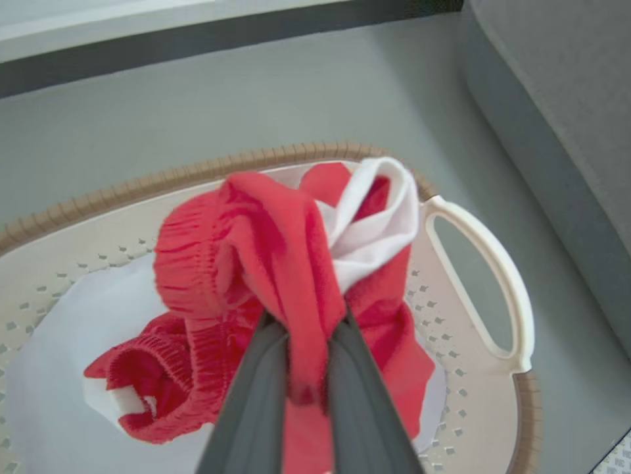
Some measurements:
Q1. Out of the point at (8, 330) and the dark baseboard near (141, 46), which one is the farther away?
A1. The dark baseboard near (141, 46).

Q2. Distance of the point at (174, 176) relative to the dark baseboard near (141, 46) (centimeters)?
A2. Around 26.8 centimeters.

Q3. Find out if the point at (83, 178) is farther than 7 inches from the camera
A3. Yes.

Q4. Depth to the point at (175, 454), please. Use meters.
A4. Around 0.199 meters.

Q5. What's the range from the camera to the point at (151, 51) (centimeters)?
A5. Around 36.4 centimeters.

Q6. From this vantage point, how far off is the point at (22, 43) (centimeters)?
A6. Around 28.3 centimeters.

